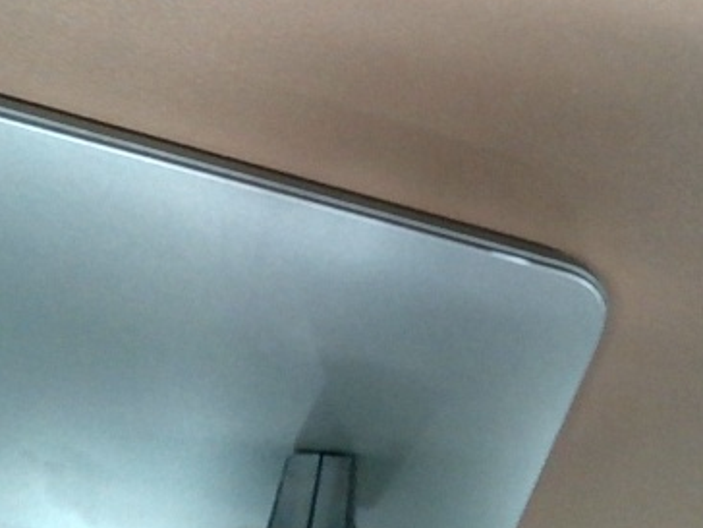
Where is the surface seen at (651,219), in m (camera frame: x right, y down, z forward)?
(0.058, -0.009, 0.142)

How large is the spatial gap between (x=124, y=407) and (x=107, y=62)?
0.241ft

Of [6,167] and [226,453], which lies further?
[226,453]

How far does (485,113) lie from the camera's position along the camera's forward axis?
13.8 centimetres

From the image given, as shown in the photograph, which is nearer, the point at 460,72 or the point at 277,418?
the point at 460,72

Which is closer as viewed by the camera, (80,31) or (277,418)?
(80,31)

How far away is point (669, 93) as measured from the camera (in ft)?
0.43

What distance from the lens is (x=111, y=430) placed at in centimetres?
16.9

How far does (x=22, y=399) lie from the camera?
0.17 metres

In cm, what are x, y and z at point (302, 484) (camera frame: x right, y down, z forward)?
(-0.9, 4.2, 14.7)

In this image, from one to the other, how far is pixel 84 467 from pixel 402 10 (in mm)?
123

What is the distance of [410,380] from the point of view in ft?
0.51

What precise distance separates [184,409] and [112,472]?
0.03 meters

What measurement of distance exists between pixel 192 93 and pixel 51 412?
7.9 centimetres

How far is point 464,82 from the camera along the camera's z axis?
136 mm

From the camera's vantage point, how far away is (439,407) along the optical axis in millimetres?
157

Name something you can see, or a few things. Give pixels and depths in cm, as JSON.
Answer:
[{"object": "lid", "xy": [99, 322], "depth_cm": 15.8}]

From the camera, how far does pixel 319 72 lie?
0.14 m
